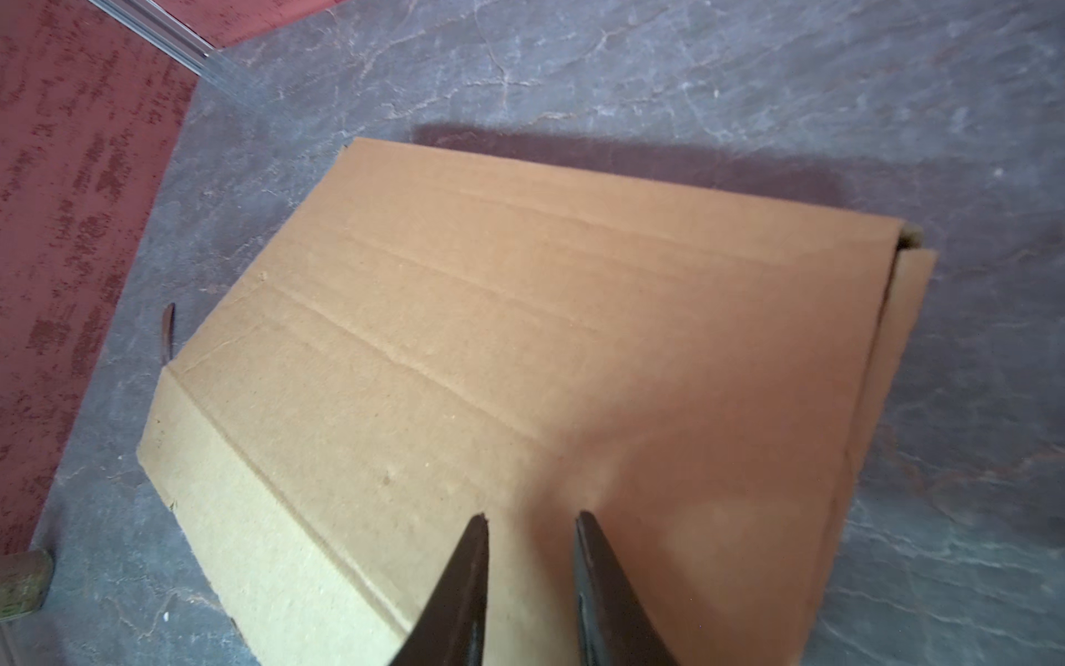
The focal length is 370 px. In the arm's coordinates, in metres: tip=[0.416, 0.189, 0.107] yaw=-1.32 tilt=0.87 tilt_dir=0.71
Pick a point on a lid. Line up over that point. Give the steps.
Lid: at (518, 346)
Where the gripper would land: (541, 533)
Offset right in the image ~ -0.013 m
Offset up in the image ~ 0.052 m
Image right, in the arm's axes = (cos(yaw), sin(yaw)) = (cos(-1.32), sin(-1.32)) = (0.248, -0.969)
Image up, in the arm's axes = (-sin(yaw), cos(yaw)) = (0.969, 0.248)
Move = offset right * image right + offset up * image up = -0.013 * (0.248, -0.969) + 0.052 * (0.969, 0.248) = (0.047, 0.025) m
Goal = tip + move = (0.416, 0.189) + (0.047, 0.025) = (0.463, 0.214) m
Length of the move = sqrt(0.047**2 + 0.025**2) = 0.053 m
Lined up before moving (within 0.02 m)? 0.053 >= 0.02, so no
